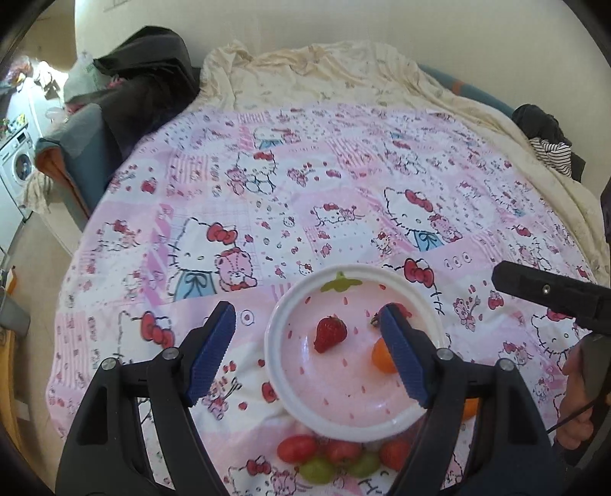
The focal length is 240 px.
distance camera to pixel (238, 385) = 8 inches.
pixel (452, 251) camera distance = 12 inches.
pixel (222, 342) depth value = 4 inches.
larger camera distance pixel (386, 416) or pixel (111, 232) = Pixel (111, 232).
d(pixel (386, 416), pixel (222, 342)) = 7 inches.
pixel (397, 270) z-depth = 11 inches.
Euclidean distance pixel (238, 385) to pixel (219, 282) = 4 inches.
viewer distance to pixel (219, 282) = 10 inches.
